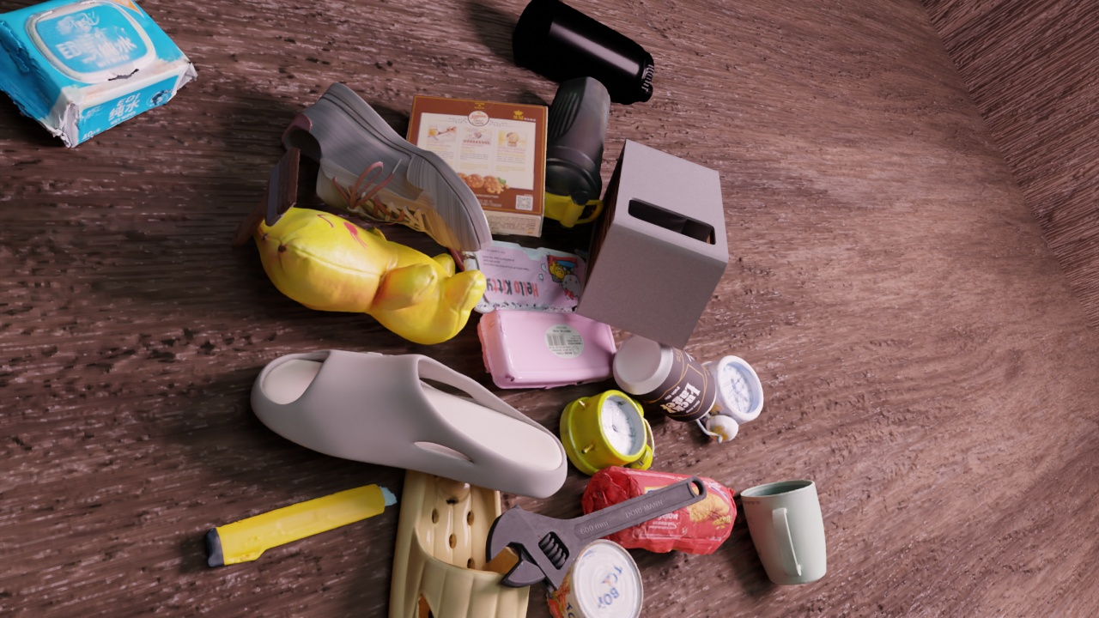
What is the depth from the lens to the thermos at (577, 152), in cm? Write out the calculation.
Edge pixels: (582, 77), (569, 228)
Actual size across the line of sight ≈ 17.9 cm
Size in the image = √((582 - 569)² + (228 - 77)²) = 152 px
Focal length ≈ 790 px
Distance = focal length × actual size / size in the image = 790 × 17.9 / 152 = 93.0 cm
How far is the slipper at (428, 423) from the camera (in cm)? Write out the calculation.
Edge pixels: (253, 383), (564, 449)
Actual size across the line of sight ≈ 25.6 cm
Size in the image = √((564 - 253)² + (449 - 383)²) = 318 px
Distance = focal length × actual size / size in the image = 790 × 25.6 / 318 = 63.6 cm
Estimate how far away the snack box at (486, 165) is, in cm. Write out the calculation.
Edge pixels: (493, 101), (494, 234)
Actual size across the line of sight ≈ 13.6 cm
Size in the image = √((494 - 493)² + (234 - 101)²) = 133 px
Distance = focal length × actual size / size in the image = 790 × 13.6 / 133 = 80.8 cm
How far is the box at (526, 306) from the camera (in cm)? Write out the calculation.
Edge pixels: (457, 256), (609, 377)
Actual size across the line of sight ≈ 20.0 cm
Size in the image = √((609 - 457)² + (377 - 256)²) = 194 px
Distance = focal length × actual size / size in the image = 790 × 20.0 / 194 = 81.4 cm
